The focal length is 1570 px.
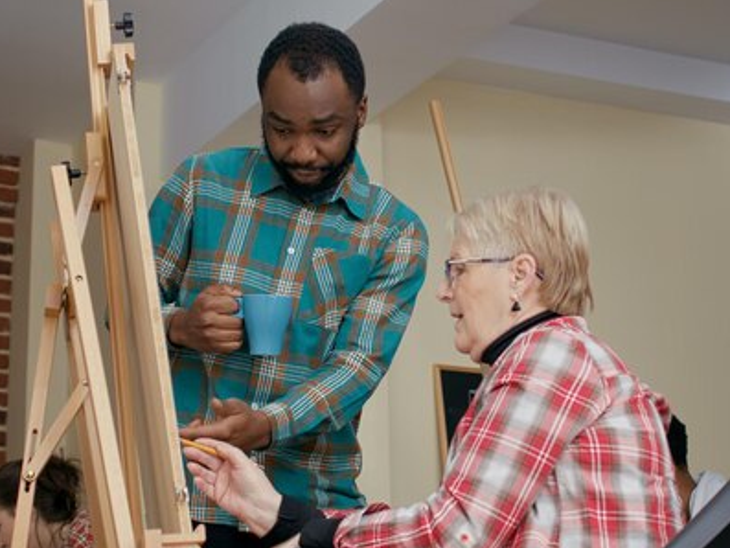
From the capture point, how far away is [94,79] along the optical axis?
2309 mm

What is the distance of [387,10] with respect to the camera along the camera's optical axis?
3.87m

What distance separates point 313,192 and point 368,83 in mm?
1957

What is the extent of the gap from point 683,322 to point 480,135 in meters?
0.94

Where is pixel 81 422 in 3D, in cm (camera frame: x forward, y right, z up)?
(227, -41, -22)

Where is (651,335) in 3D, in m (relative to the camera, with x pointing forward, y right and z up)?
(5.23, 0.94, -0.20)

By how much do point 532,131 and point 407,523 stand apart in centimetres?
354

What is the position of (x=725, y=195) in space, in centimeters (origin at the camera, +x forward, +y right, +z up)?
(549, 124, 27)

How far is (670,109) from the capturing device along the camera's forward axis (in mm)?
5329

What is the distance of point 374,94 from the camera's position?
14.6 feet

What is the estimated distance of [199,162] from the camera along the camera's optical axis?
2.49 m

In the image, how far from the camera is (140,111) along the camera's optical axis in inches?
198

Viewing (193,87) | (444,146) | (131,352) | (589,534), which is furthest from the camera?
(193,87)

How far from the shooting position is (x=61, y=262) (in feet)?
7.74

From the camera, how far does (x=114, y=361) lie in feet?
7.58

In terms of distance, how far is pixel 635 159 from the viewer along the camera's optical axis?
17.5 ft

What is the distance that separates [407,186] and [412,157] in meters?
0.10

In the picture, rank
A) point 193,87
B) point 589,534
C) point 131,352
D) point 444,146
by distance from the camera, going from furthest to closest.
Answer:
point 193,87 → point 444,146 → point 131,352 → point 589,534

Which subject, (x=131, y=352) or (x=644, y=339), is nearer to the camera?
(x=131, y=352)

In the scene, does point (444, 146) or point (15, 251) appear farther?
point (15, 251)

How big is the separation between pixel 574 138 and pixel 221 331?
3.22 meters

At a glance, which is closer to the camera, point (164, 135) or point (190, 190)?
point (190, 190)

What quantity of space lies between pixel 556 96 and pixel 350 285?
2934 millimetres
